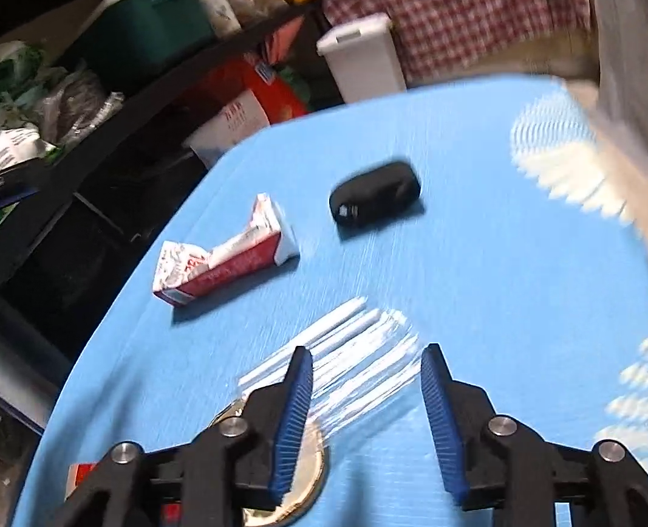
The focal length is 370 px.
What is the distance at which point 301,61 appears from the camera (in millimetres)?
1054

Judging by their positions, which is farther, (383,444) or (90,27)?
(90,27)

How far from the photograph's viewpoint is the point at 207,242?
359 millimetres

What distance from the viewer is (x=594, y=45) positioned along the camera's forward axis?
0.76 m

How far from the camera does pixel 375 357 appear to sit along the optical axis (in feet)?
0.64

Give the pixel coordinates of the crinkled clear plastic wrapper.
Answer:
(359, 361)

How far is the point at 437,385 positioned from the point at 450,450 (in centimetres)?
2.3

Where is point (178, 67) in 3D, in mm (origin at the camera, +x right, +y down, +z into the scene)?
(-231, -298, 487)

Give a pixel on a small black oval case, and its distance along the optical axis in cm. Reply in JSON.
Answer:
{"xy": [375, 195], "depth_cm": 25.6}

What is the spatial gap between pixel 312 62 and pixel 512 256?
109.3 centimetres

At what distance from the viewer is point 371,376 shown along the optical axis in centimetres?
18.9

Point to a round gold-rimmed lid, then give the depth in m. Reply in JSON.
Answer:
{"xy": [299, 501], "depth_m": 0.147}

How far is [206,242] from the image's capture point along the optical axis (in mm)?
360

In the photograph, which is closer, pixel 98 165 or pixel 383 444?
pixel 383 444

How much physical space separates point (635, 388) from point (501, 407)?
0.07 m

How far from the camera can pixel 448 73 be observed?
41.55 inches

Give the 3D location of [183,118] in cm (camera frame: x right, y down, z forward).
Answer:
(-27.7, -27.8, 65.1)

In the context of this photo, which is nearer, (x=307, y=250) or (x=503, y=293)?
(x=503, y=293)

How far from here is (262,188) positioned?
1.294ft

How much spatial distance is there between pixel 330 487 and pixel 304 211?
23.2cm
